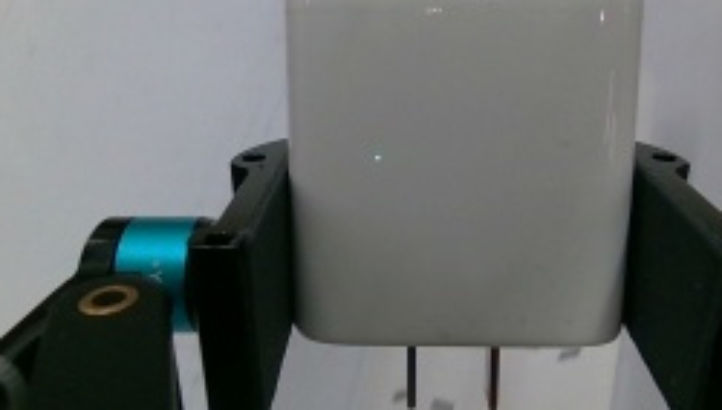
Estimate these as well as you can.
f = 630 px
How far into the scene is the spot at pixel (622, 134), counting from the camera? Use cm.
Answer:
8.5 centimeters from the camera.
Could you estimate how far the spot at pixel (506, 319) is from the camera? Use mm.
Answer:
I'd estimate 92 millimeters.
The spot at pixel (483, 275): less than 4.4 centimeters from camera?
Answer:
No
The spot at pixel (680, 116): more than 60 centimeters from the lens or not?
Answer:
No
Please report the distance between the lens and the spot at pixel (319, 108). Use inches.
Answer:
Its depth is about 3.5 inches.
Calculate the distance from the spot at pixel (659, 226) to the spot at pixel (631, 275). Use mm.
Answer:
About 11 millimeters apart.
